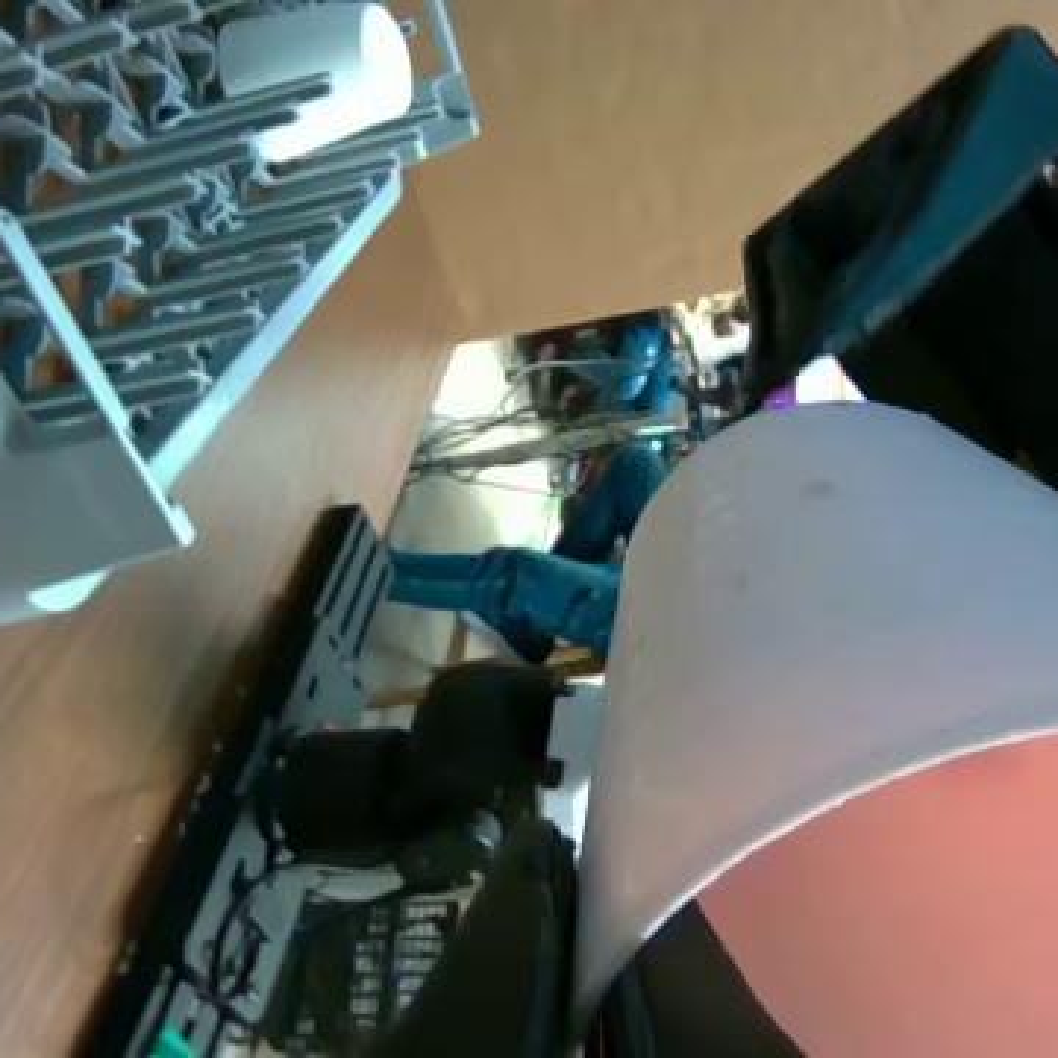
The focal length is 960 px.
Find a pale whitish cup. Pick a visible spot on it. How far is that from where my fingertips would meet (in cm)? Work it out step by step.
Where the fingertips would meet: at (561, 869), depth ≈ 9.5 cm
Pale whitish cup: at (280, 54), depth ≈ 49.2 cm
Ahead = object depth - fingertip depth = 49.2 - 9.5 = 39.7 cm
Right of the fingertips ≈ -15.0 cm
Down from the fingertips ≈ -28.1 cm
Total distance = √(ahead² + right² + down²) = √(39.7² + (-15.0)² + (-28.1)²) = 50.9 cm
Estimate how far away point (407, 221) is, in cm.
80.4
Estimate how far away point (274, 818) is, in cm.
45.8
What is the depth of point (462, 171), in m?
0.818
